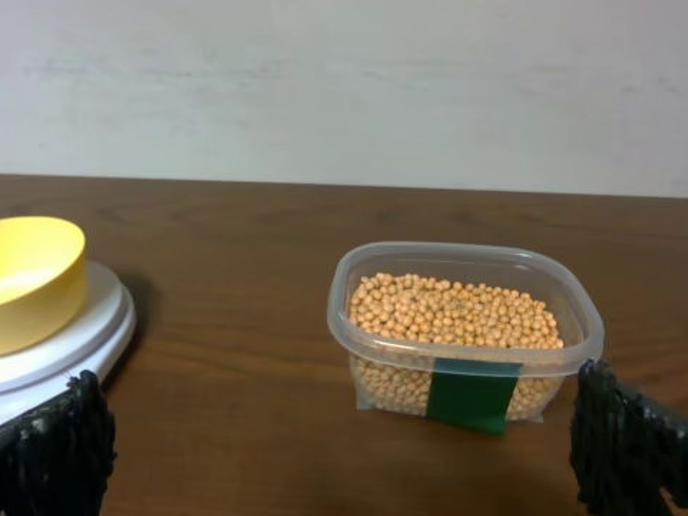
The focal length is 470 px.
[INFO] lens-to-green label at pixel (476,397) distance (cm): 27.3
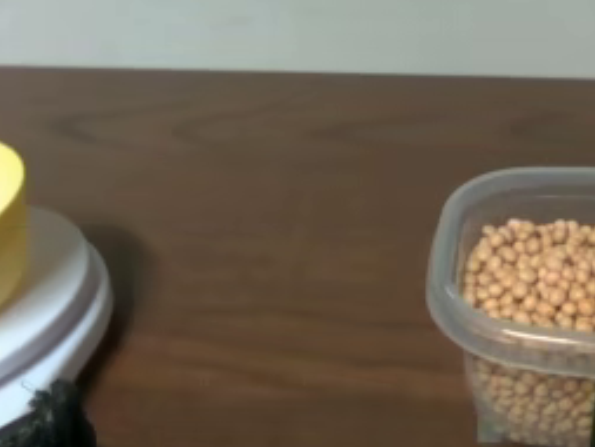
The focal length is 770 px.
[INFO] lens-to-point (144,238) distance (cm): 46.8
